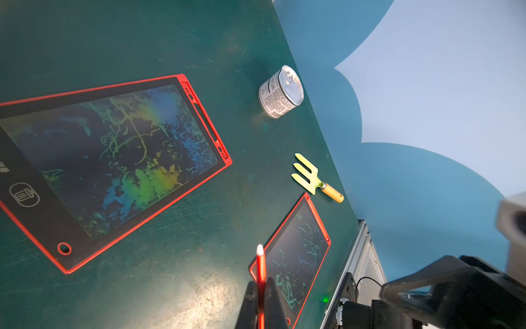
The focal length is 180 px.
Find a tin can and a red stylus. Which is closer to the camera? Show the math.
Tin can: pixel (280, 92), depth ~ 34.2 cm
Red stylus: pixel (260, 263), depth ~ 8.6 cm
Depths: 8.6 < 34.2
Answer: red stylus
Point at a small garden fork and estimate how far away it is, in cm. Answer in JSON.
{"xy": [313, 178], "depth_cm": 45.0}
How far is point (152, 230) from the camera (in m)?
0.21
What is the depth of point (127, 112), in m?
0.21
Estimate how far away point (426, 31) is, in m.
0.38
